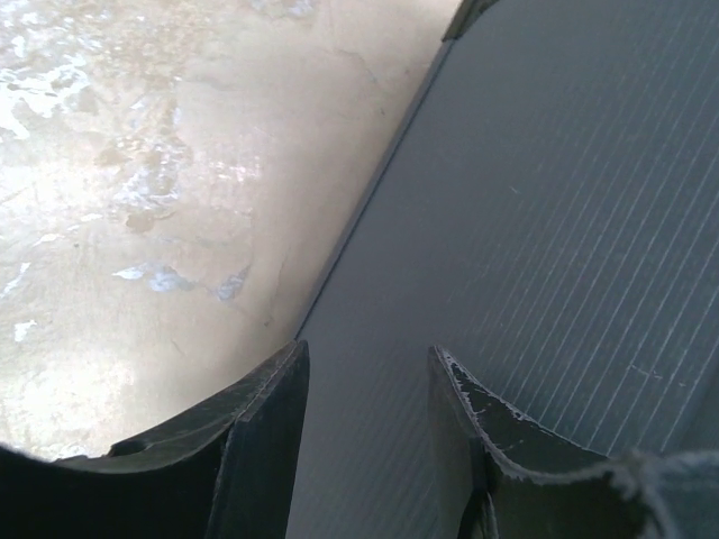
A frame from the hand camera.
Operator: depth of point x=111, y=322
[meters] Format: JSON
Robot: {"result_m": 0.286}
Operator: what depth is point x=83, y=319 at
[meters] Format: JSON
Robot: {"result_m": 0.280}
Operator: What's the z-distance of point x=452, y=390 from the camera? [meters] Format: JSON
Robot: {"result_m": 0.100}
